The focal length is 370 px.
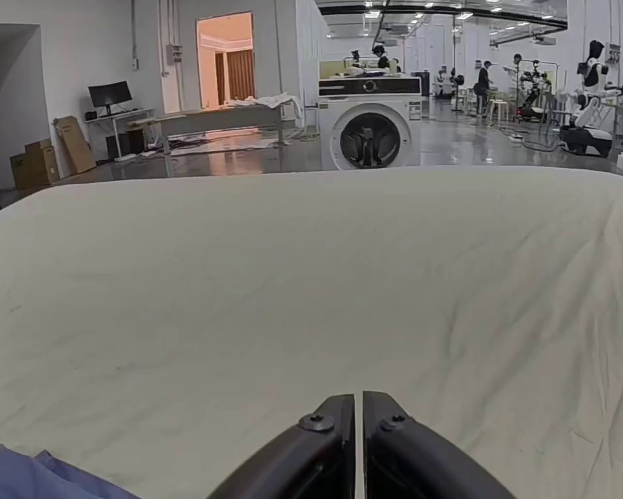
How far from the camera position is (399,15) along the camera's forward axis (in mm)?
6490

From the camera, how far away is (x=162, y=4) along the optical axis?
17.874 ft

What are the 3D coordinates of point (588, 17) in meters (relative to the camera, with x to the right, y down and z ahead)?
(4.808, -4.210, 4.437)

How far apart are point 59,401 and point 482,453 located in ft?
1.218

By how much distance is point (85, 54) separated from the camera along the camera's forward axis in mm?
4837

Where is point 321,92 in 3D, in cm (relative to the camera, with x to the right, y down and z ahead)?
(4.1, -88.0, 195.5)

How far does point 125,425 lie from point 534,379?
0.349 metres

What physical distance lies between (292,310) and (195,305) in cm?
12.0

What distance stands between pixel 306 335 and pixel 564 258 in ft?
1.200

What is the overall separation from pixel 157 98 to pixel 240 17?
2.217 metres

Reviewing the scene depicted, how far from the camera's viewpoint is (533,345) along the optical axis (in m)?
0.299

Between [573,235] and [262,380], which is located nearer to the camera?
[262,380]

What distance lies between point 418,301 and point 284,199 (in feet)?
1.524

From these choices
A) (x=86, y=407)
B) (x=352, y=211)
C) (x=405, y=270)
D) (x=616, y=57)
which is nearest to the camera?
(x=86, y=407)

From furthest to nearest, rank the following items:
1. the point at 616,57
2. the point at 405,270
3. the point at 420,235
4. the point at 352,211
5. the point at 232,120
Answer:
the point at 616,57, the point at 232,120, the point at 352,211, the point at 420,235, the point at 405,270

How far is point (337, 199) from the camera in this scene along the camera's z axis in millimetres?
760

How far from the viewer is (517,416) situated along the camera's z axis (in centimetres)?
23.5

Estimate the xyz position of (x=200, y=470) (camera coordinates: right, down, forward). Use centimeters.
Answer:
(-8.5, 15.8, 23.3)

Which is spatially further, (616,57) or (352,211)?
(616,57)

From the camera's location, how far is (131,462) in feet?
0.778

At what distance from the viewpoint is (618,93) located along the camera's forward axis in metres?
3.351

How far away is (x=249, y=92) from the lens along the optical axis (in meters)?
6.997

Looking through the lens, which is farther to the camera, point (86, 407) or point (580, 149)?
point (580, 149)
